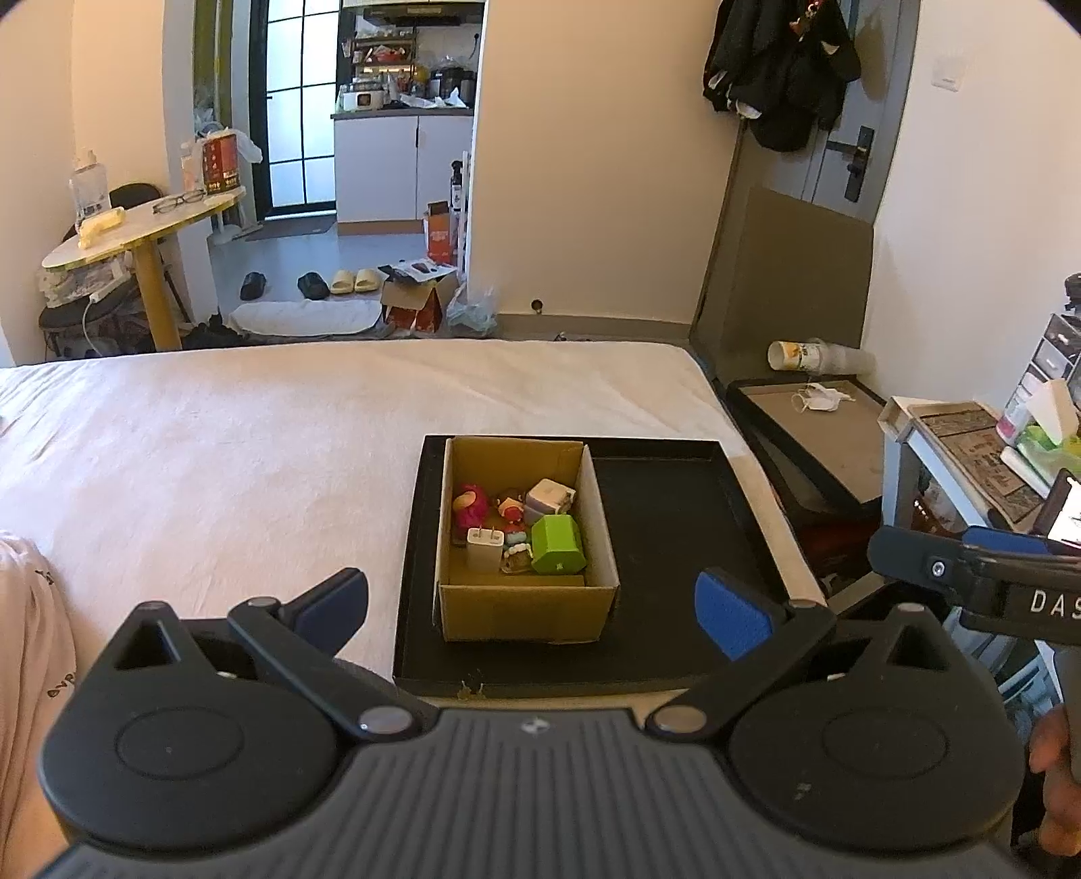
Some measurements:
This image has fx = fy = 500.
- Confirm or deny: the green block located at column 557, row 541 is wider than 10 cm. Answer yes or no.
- No.
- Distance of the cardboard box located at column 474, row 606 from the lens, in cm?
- 39.5 cm.
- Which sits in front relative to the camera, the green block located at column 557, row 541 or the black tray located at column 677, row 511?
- The green block.
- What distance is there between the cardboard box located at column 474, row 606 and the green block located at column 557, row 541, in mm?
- 123 mm.
